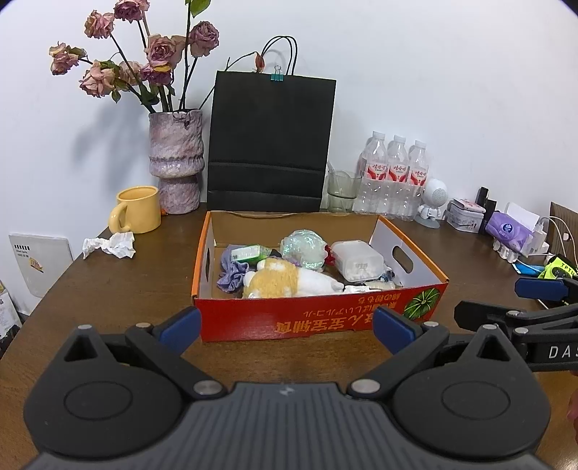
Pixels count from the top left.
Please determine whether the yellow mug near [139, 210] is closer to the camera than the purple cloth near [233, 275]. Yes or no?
no
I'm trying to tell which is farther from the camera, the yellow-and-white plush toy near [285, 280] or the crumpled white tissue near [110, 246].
Farther: the crumpled white tissue
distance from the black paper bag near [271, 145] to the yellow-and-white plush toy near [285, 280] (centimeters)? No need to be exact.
My estimate is 33 cm.
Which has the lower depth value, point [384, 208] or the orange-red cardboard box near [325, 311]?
The orange-red cardboard box near [325, 311] is in front.
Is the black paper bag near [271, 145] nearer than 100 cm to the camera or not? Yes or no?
yes
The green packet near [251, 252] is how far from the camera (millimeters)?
365 mm, roughly.
